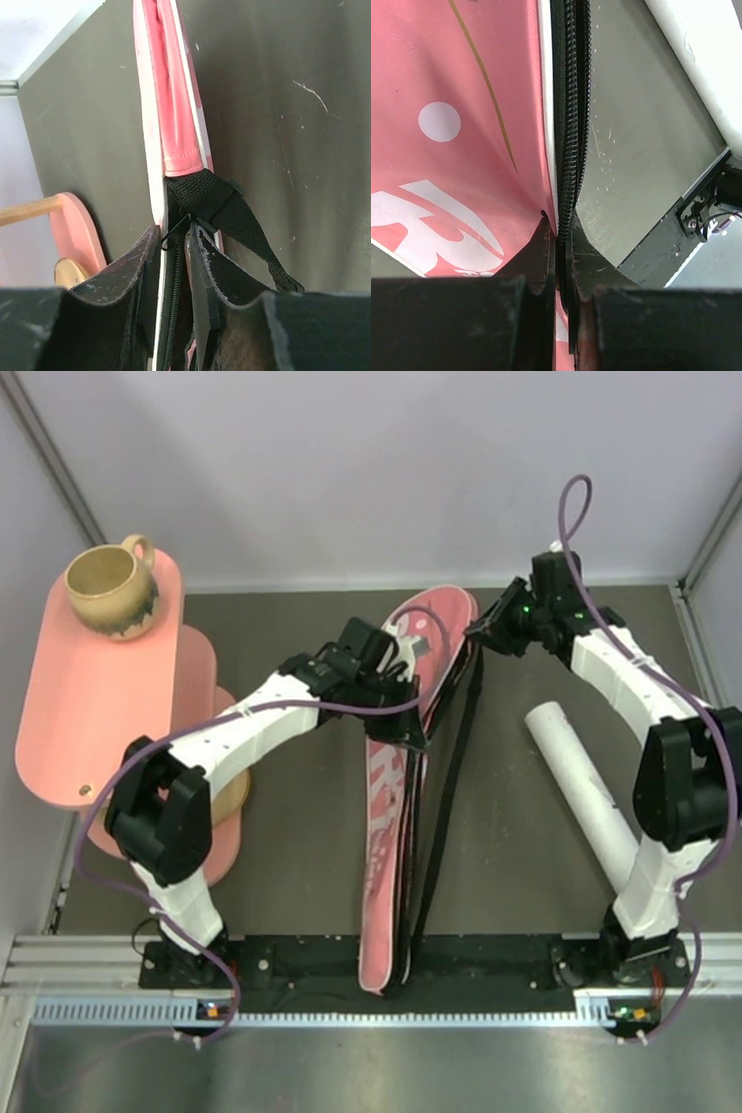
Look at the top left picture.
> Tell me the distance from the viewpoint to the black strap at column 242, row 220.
16.3 cm
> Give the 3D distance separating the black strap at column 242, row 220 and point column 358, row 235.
14.5 cm
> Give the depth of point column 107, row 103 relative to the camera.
46.1 cm
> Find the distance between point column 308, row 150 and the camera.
26.4 cm
